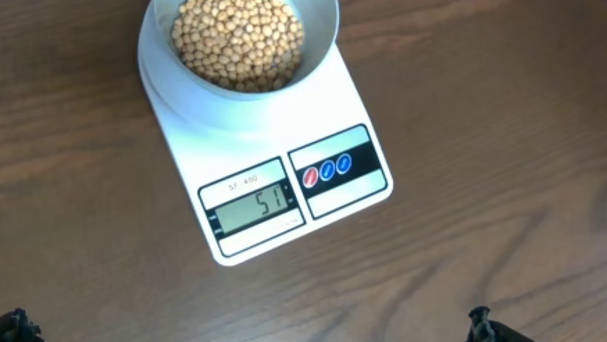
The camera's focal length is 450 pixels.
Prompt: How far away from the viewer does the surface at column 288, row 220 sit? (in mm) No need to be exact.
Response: 339

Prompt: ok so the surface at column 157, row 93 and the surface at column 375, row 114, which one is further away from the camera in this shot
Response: surface at column 375, row 114

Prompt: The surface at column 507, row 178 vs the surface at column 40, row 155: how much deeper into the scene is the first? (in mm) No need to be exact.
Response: 94

